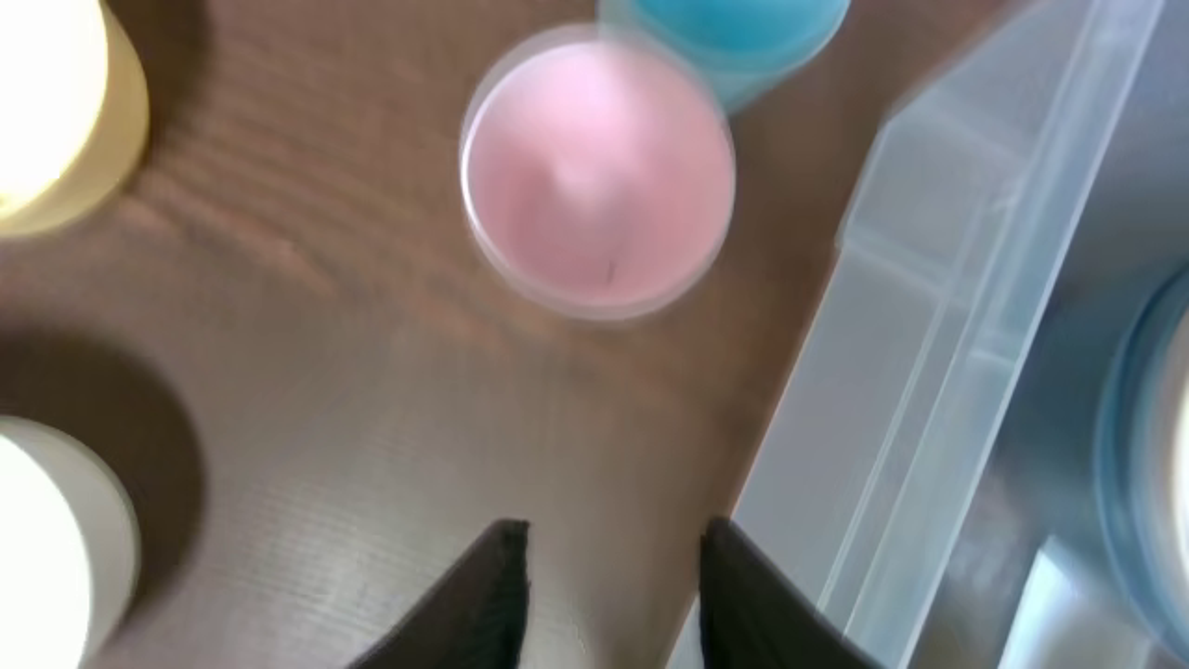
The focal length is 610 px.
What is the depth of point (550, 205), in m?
0.24
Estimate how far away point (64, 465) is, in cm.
19.0
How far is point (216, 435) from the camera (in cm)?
22.5
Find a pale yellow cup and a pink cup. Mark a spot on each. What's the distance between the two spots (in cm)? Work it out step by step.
Pale yellow cup: at (47, 196), depth ≈ 18.1 cm
Pink cup: at (597, 136), depth ≈ 19.8 cm
Offset in the image plane ≈ 16.9 cm
Depth offset = 19.8 - 18.1 = 1.7 cm
Straight-line distance = √(offset in the image plane² + depth offset²) = √(16.9² + 1.7²) = 17.0 cm
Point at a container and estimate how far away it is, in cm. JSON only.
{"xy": [67, 521], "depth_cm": 17.6}
